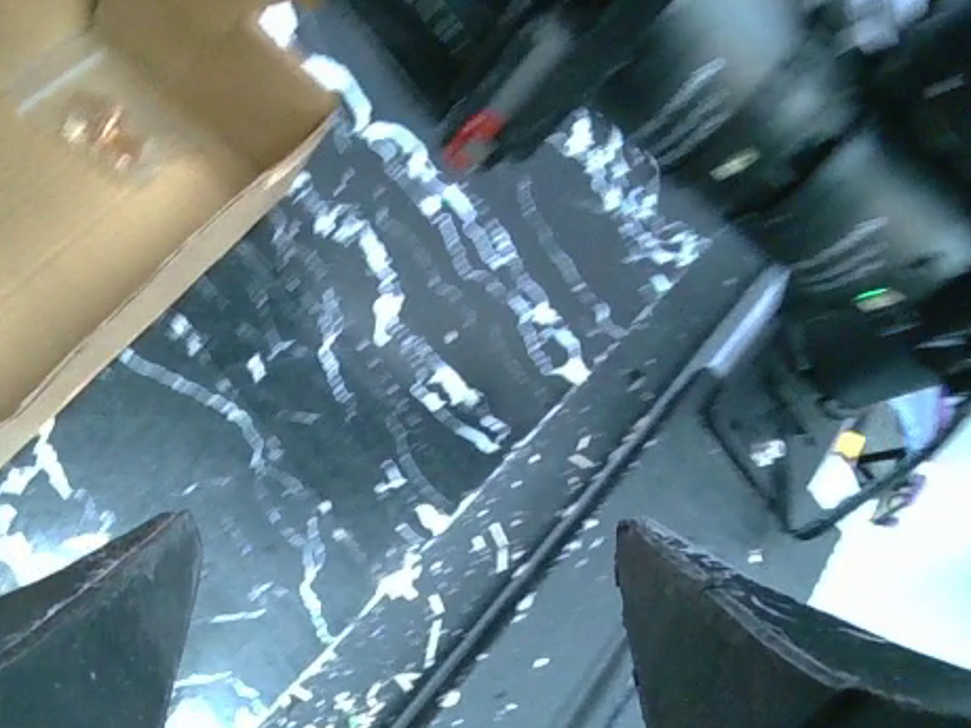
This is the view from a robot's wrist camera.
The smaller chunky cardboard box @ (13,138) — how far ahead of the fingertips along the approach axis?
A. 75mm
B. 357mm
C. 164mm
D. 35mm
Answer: C
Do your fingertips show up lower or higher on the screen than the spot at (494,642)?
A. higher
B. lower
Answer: A
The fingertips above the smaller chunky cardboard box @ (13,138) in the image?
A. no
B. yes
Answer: A
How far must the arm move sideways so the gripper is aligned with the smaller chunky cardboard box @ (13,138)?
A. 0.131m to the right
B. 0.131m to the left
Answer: B
